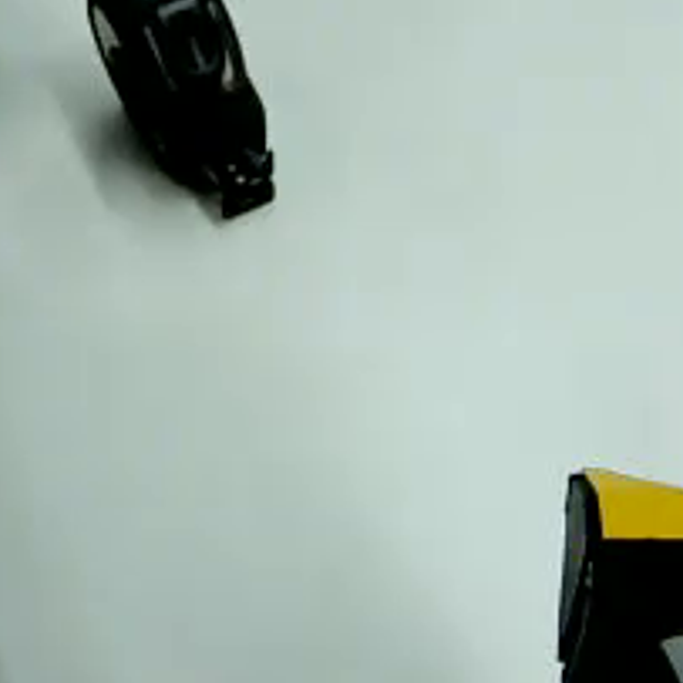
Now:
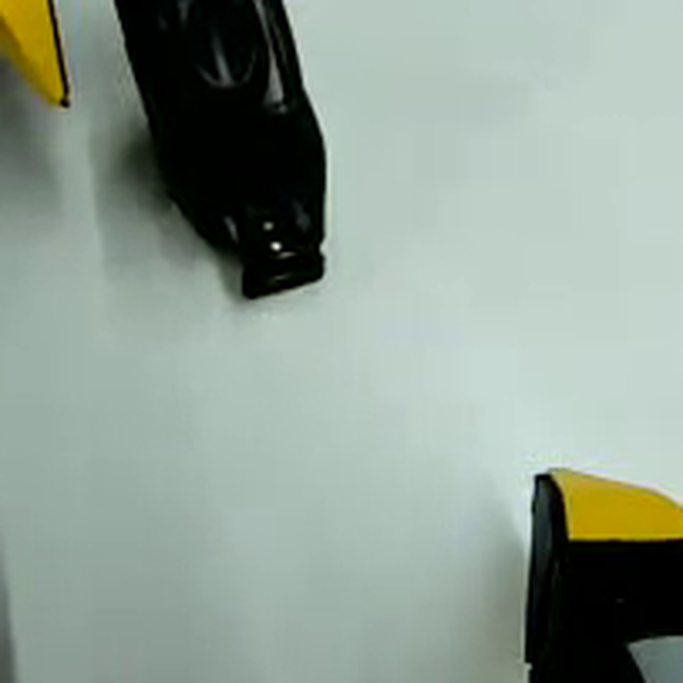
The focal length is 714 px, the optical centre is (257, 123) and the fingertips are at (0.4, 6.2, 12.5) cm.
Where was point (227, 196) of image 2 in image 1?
[205, 146]
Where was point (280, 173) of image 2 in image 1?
[241, 126]
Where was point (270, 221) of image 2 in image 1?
[233, 164]
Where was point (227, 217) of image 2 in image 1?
[204, 166]
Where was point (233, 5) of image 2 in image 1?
[198, 16]
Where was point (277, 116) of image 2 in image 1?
[229, 92]
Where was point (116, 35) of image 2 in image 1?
[86, 43]
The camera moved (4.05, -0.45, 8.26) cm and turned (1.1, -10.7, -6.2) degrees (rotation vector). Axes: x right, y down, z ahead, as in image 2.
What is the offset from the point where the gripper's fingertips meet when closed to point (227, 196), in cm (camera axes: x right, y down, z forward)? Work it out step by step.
In image 1: (205, 146)
Lens distortion: small
Corrected for the turn = (205, 146) rotated by (-1.1, 10.7, 6.2) degrees = (336, 161)
Parallax in x = 336 − 227 = 109 px
Pixels from centre = 336 − 257 = 79 px
Depth = (focal length × move right − pixels from centre × move ahead) ÷ parallax = (714 × 4.05 − 79 × 8.26) ÷ 109 = (2891.7 − 652.54) ÷ 109 = 2239.16 ÷ 109 = 20.5 cm
Right of the camera = (x − centre x) × depth ÷ focal length = (227 − 257) × 20.5 ÷ 714 = -0.9 cm
Down from the camera = (y − centre y) × depth ÷ focal length = (196 − 123) × 20.5 ÷ 714 = 2.1 cm
From the fingertips = (right, down, depth) − fingertips = (-0.9, 2.1, 20.5) − (0.4, 6.2, 12.5) = (-1.3, -4.1, 8.0) cm
Between the fingers? no
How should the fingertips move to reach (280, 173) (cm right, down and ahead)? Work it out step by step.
In image 1: (241, 126)
Lens distortion: small
Corrected for the turn = (241, 126) rotated by (-1.1, 10.7, 6.2) degrees = (374, 145)
Parallax in x = 374 − 280 = 94 px
Pixels from centre = 374 − 257 = 117 px
Depth = (focal length × move right − pixels from centre × move ahead) ÷ parallax = (714 × 4.05 − 117 × 8.26) ÷ 94 = (2891.7 − 966.42) ÷ 94 = 1925.28 ÷ 94 = 20.5 cm
Right of the camera = (x − centre x) × depth ÷ focal length = (280 − 257) × 20.5 ÷ 714 = 0.7 cm
Down from the camera = (y − centre y) × depth ÷ focal length = (173 − 123) × 20.5 ÷ 714 = 1.4 cm
From the fingertips = (right, down, depth) − fingertips = (0.7, 1.4, 20.5) − (0.4, 6.2, 12.5) = (0.3, -4.8, 8.0) cm
Between the fingers? no
